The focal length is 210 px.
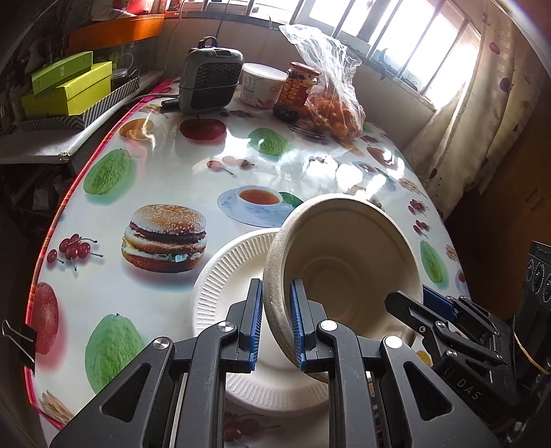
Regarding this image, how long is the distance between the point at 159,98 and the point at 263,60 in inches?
14.45

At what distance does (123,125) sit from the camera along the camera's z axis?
27.2 centimetres

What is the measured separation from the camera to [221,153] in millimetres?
298

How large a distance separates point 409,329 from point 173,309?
0.198 meters

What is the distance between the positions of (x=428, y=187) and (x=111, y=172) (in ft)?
2.680

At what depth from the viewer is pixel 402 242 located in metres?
0.151

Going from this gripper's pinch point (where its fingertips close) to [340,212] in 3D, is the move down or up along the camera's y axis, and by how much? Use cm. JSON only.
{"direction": "up", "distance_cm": 4.9}

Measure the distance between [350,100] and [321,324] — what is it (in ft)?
1.742

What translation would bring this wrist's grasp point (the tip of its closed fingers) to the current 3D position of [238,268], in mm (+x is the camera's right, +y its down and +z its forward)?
(-32, -2, 55)

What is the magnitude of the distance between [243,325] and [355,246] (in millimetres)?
121

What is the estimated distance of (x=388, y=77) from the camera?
1.689ft

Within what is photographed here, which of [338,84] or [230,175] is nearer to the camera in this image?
[230,175]

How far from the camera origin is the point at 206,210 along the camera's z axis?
0.774ft

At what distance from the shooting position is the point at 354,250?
168mm

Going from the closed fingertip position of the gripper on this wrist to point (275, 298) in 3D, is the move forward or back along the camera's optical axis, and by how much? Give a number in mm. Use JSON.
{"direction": "back", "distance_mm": 31}

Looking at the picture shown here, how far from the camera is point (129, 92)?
345 millimetres

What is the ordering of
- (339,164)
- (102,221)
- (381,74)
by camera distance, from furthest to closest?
(381,74), (339,164), (102,221)

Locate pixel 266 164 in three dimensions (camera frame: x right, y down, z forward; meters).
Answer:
(-0.011, -0.102, 0.312)

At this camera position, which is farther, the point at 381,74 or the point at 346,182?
the point at 381,74

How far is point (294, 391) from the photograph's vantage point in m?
0.141

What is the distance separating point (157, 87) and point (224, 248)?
1.647 ft

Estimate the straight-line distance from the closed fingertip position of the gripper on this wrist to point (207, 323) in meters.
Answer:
0.069

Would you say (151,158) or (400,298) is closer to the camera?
(400,298)

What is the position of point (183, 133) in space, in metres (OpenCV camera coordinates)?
(-0.149, -0.162, 0.301)

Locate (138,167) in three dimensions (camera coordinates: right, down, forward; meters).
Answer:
(-0.184, -0.087, 0.236)

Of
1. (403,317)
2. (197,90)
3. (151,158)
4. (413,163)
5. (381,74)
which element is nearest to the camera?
(403,317)

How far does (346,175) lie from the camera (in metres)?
0.371
